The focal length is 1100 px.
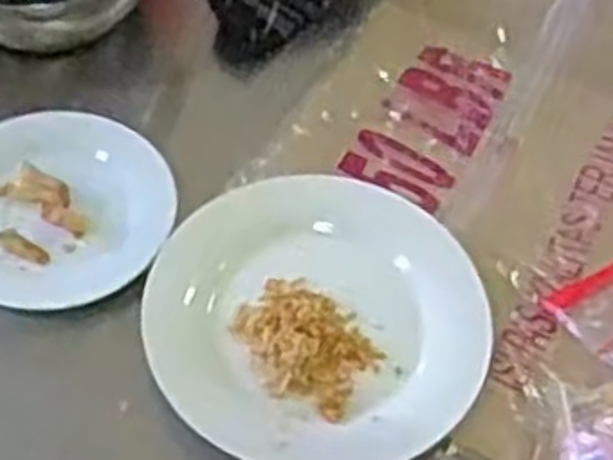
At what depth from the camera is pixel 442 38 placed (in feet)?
2.604

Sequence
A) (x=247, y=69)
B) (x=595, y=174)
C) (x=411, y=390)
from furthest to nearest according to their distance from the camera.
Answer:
(x=247, y=69), (x=595, y=174), (x=411, y=390)

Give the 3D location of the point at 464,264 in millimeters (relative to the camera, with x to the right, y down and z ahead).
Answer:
(95, 21, 662)

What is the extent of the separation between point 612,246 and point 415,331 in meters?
0.145

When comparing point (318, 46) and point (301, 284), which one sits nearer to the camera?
point (301, 284)

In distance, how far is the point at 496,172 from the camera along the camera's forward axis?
2.393ft

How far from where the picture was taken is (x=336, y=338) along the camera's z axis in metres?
0.634

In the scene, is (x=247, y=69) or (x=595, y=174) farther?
(x=247, y=69)

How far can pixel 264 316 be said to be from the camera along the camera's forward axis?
2.099 ft

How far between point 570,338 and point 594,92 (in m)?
0.199

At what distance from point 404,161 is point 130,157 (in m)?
0.182

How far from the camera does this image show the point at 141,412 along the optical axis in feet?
2.043

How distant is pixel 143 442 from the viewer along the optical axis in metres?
0.612

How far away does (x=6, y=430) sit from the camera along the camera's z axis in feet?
2.037

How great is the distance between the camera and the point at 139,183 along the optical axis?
2.255 ft

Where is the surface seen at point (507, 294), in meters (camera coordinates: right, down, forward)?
(0.122, 0.039, 0.668)

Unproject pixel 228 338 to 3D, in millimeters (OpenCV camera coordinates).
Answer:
(-45, 62, 632)

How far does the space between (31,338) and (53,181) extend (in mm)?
107

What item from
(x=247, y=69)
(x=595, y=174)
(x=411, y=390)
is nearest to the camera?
(x=411, y=390)

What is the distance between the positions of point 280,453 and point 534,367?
0.160 meters

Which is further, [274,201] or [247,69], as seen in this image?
[247,69]

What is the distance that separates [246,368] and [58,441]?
11.3 centimetres

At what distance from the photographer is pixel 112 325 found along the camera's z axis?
65.0cm
